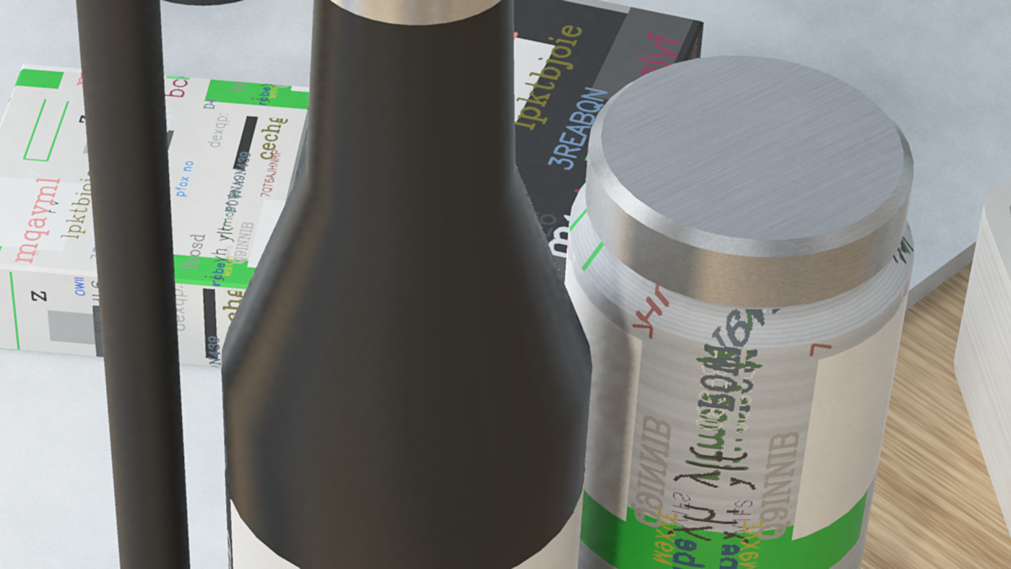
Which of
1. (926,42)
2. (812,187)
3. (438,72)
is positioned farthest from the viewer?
(926,42)

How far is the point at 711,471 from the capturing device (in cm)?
48.0

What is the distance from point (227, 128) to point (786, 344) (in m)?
0.237

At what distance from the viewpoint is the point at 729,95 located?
48.1 cm

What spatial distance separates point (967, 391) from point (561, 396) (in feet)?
0.769

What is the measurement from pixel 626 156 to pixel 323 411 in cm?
7.9

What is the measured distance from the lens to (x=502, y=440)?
42.4cm

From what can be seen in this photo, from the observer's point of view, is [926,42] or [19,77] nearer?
[19,77]

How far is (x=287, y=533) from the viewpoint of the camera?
1.432 ft

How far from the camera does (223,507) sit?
602 mm

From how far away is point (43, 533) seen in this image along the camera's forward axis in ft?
1.948

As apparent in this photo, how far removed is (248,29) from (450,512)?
0.336m

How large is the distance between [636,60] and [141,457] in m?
0.238

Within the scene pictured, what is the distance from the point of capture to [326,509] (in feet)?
1.403

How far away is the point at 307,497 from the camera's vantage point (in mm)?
428

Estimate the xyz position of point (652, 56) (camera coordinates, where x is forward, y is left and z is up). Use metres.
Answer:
(0.665, -0.036, 0.055)

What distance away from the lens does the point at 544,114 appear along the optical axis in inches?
25.40

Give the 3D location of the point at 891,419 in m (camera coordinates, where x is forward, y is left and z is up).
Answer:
(0.641, -0.090, -0.031)

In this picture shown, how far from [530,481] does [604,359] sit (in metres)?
0.052

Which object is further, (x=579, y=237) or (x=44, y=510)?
(x=44, y=510)

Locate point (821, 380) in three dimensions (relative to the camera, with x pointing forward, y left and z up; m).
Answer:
(0.469, -0.054, -0.016)

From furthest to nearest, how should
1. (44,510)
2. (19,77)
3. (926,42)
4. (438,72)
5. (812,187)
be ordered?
(926,42)
(19,77)
(44,510)
(812,187)
(438,72)

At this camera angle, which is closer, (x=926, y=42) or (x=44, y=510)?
(x=44, y=510)
